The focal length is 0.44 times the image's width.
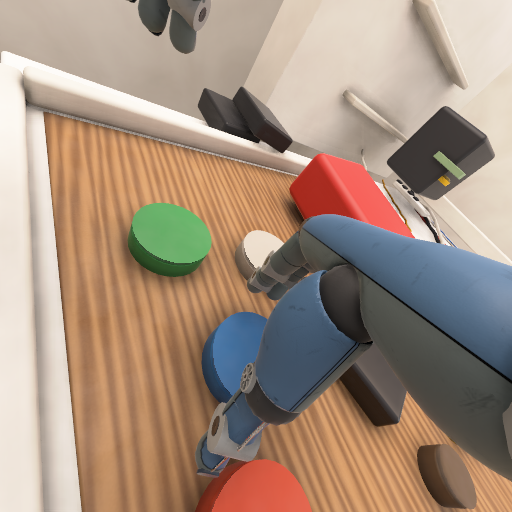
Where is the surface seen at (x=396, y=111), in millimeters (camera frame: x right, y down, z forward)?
(683, -703, 1170)

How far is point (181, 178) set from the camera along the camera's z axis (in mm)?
475

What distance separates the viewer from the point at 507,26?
1.021 m

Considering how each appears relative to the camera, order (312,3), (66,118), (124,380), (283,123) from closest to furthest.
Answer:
1. (124,380)
2. (66,118)
3. (312,3)
4. (283,123)

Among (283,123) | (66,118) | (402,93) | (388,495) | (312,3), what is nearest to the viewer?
(388,495)

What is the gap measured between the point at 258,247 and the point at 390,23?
95.2 centimetres

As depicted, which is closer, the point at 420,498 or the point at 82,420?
the point at 82,420

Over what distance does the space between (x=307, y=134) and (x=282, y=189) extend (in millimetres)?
514

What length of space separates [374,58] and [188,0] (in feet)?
3.265

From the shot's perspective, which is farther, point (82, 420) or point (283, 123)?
point (283, 123)

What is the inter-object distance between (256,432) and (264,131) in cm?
65.0

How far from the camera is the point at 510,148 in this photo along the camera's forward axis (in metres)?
1.782

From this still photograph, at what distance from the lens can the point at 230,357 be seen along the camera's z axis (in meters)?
0.272

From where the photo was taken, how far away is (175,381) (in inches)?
10.22

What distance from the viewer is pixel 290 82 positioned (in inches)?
32.22

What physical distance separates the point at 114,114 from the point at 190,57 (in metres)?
1.018

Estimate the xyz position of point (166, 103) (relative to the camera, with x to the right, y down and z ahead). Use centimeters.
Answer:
(-48.1, -82.0, 129.4)

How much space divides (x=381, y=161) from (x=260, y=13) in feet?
3.316

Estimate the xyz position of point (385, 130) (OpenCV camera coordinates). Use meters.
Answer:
(0.677, -0.656, 1.257)

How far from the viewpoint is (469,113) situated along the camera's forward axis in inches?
76.36

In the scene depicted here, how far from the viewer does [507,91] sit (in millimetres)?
1778

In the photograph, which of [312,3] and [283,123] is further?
[283,123]

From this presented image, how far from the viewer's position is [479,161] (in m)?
1.010
